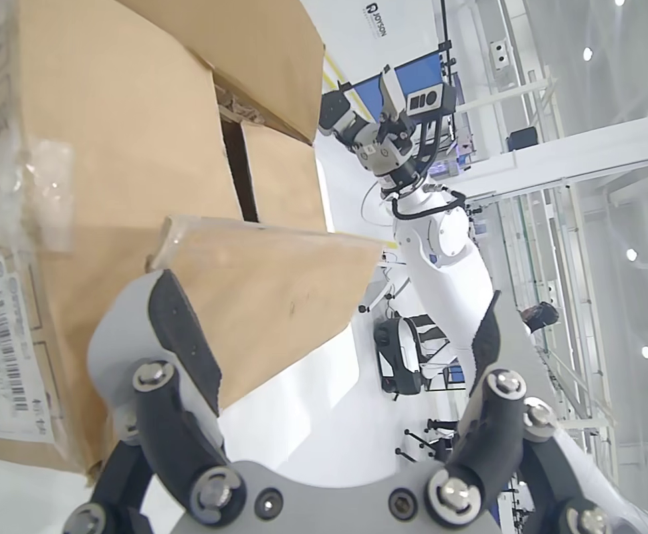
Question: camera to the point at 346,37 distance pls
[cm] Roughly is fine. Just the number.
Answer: 267

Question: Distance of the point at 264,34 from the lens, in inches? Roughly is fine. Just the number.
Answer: 11

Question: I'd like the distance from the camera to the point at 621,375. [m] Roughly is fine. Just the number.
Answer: 5.89

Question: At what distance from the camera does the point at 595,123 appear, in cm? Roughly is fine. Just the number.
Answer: 571

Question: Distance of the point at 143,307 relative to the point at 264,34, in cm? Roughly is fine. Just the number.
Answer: 30

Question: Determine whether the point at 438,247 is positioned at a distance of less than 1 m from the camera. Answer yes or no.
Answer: Yes.

